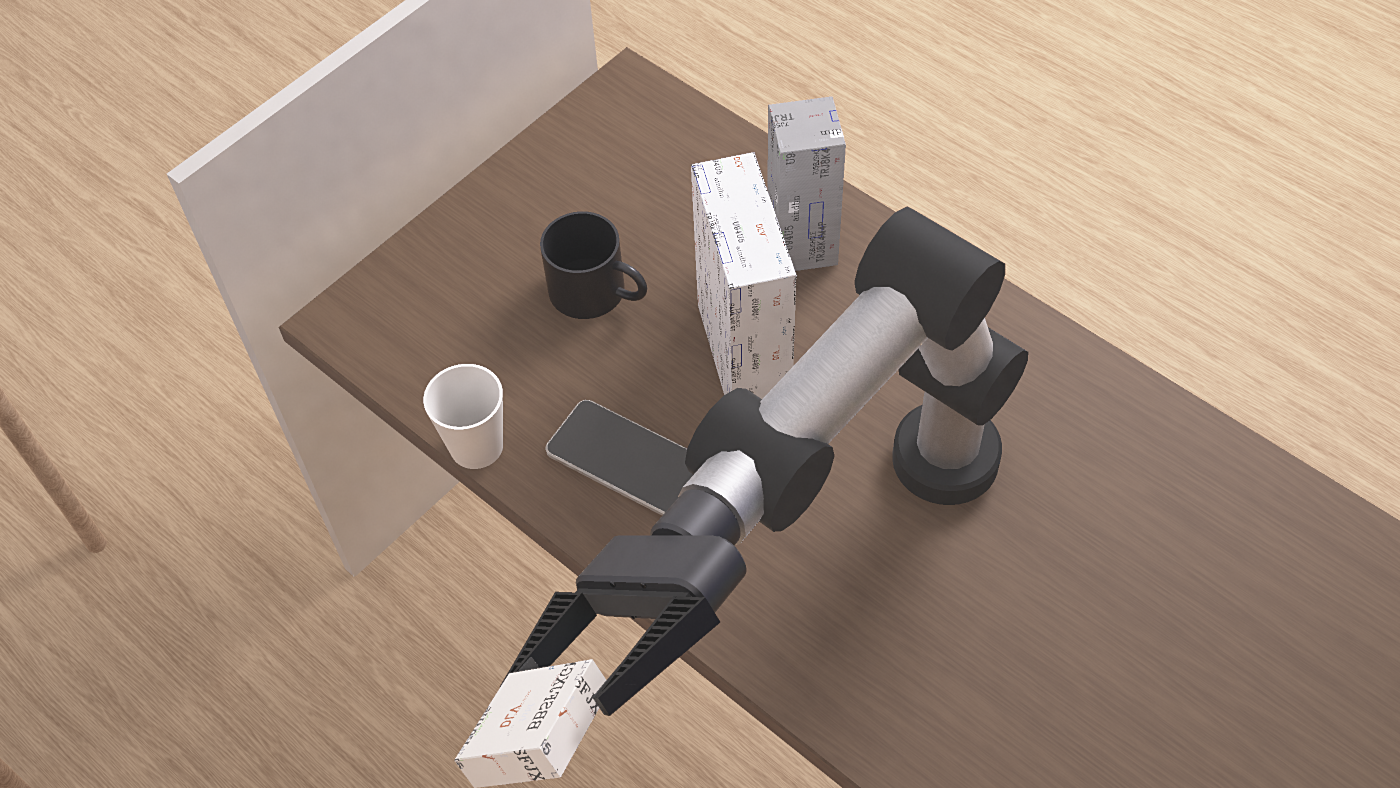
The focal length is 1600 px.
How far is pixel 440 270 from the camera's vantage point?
1772mm

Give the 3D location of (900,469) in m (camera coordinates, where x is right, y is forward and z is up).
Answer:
(0.198, 1.584, -0.075)

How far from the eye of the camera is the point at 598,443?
1629mm

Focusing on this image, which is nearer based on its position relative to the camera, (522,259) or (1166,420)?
(1166,420)

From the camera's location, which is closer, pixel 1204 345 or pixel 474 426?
pixel 474 426

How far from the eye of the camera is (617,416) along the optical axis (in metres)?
1.646

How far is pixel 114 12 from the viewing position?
2.977 m

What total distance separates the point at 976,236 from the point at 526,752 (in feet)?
5.675

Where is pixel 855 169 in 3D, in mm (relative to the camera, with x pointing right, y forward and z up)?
(262, 2705, 379)

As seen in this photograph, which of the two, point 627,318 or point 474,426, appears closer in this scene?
point 474,426

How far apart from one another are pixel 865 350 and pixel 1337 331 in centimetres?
151.6

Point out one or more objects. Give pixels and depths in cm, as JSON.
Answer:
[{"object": "box", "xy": [742, 275], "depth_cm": 146.8}, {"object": "mug", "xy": [586, 251], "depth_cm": 176.0}]

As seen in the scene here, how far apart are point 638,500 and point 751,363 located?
17.7 centimetres

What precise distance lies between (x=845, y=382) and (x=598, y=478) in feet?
1.417

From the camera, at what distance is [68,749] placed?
2163mm

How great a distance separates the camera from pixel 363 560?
2291 millimetres

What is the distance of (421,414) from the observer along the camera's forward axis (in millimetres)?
1665

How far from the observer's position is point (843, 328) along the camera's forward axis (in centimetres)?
125.2
